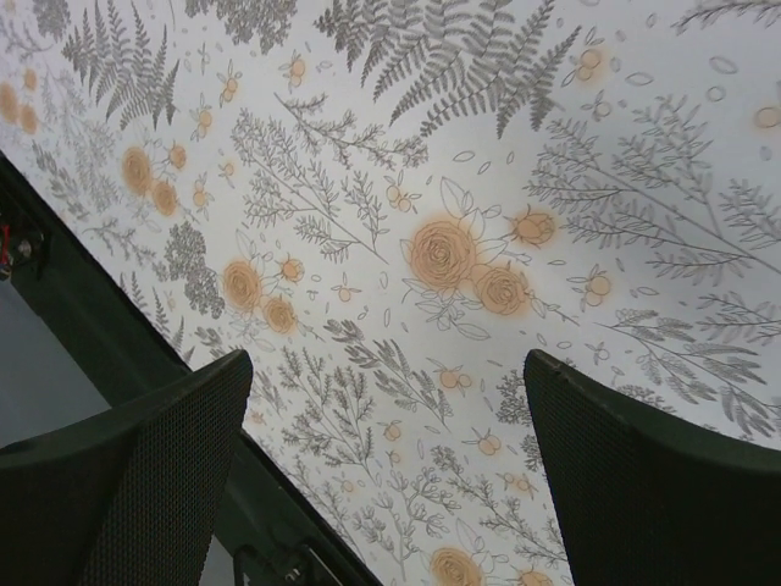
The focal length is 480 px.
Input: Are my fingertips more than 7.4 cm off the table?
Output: yes
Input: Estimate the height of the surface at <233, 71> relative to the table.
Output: approx. 0.0 cm
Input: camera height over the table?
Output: approx. 26.1 cm
